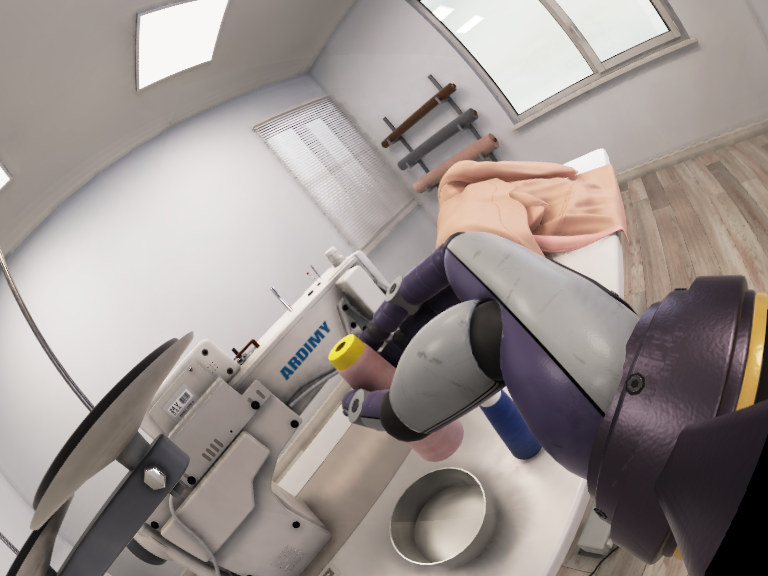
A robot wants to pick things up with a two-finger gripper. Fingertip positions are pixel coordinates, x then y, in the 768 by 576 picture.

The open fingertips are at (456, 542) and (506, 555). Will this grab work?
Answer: Yes

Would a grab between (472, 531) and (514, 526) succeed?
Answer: Yes

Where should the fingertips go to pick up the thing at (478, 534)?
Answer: [[474, 529], [505, 544]]

